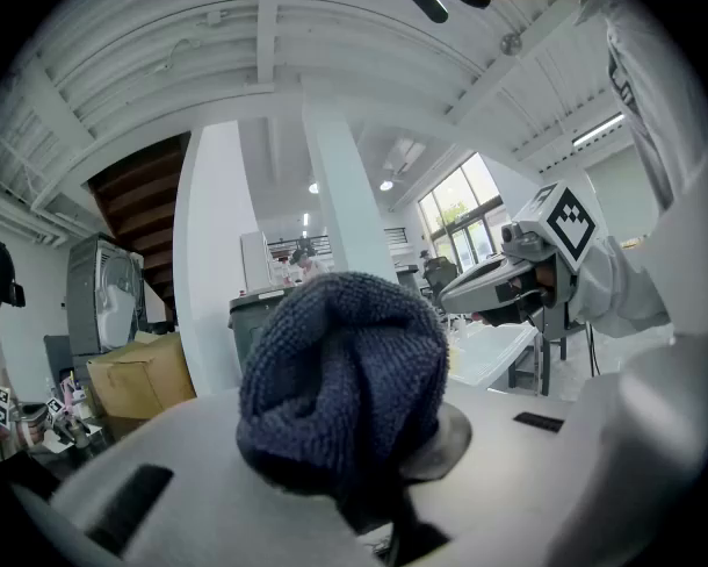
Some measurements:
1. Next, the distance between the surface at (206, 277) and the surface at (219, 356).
47cm
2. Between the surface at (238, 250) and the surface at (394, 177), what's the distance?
556cm
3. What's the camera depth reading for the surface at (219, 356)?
82cm
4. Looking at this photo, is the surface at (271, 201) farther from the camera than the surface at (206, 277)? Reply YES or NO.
YES
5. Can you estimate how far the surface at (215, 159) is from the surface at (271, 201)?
452cm
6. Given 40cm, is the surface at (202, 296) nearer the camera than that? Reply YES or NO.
NO
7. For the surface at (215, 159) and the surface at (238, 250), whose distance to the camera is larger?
the surface at (238, 250)
